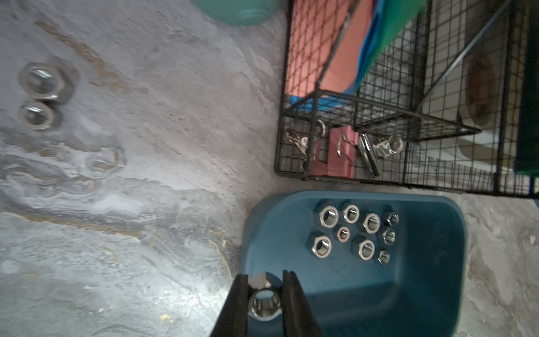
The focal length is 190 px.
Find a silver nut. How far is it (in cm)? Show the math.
Pixel: (43, 81)
Edges: (43, 100), (48, 64)
Span in pixels = sqrt((48 - 43)^2 + (100 - 64)^2) = 36 px
True span ≈ 2.5 cm
Depth = focal length * true span / span in pixels = 190 * 2.5 / 36 = 13.2 cm
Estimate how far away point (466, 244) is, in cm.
19.4
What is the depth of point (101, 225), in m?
0.16
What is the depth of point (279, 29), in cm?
19.4
